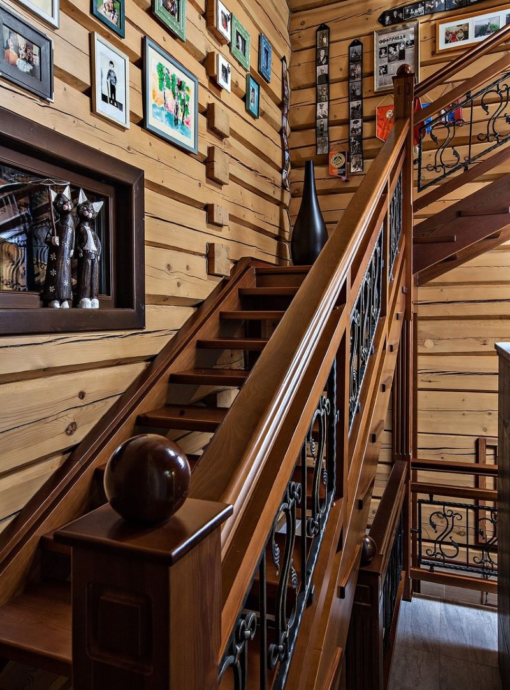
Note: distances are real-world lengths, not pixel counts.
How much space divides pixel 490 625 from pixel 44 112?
3.75 m

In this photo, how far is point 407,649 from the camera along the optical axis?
115 inches

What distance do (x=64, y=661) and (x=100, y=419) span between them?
3.10 ft

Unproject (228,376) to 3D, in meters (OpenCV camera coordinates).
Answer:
(-0.12, 0.15, 2.29)

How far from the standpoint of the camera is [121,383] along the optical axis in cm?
218

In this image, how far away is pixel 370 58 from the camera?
4.11 metres

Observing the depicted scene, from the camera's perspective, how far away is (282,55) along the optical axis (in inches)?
164

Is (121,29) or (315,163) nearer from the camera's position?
(121,29)

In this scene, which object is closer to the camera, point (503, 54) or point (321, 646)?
point (321, 646)

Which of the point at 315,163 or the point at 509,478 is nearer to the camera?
the point at 509,478

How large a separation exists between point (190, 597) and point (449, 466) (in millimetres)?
3033

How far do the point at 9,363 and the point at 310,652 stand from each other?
48.2 inches

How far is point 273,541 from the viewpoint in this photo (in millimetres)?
935

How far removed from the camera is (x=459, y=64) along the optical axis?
2.96 meters

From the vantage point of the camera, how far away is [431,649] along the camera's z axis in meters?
2.93

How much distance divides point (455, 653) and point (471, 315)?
2.41 meters

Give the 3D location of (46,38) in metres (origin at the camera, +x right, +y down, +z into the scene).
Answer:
(-0.73, -1.07, 1.71)

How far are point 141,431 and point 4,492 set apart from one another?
67 cm

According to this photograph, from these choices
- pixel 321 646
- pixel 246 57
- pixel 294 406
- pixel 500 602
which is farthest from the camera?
pixel 246 57

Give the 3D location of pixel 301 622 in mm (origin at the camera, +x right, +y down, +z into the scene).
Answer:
(115, 682, 1210)

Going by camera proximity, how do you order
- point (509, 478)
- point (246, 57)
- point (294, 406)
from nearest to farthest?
point (294, 406)
point (509, 478)
point (246, 57)

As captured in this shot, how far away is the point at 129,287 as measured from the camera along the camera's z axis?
2.19 m

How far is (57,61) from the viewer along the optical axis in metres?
1.79
